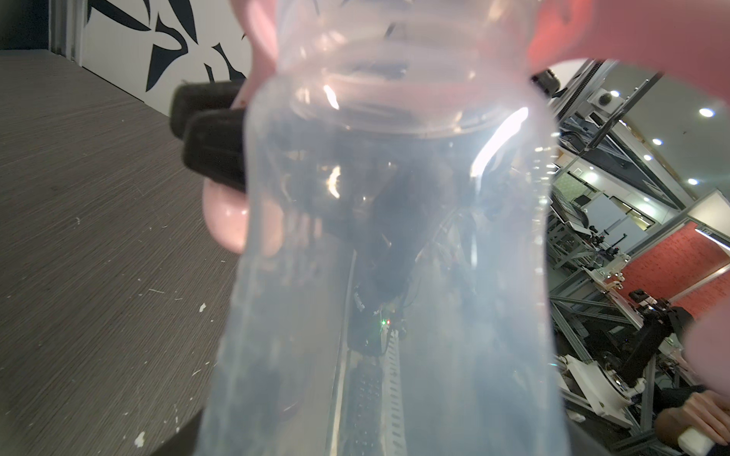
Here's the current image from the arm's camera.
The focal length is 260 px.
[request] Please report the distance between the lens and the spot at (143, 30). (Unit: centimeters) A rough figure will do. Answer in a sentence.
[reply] I'd estimate 57 centimeters.
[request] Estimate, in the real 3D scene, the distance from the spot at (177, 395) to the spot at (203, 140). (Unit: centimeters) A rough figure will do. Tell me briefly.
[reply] Estimated: 33 centimeters.
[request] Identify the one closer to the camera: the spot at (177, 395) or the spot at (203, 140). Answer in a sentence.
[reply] The nearer one is the spot at (203, 140).
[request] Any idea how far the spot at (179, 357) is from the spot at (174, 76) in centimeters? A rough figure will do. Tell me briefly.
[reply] 61 centimeters
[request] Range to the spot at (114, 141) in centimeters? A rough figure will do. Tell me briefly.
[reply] 47 centimeters, roughly.
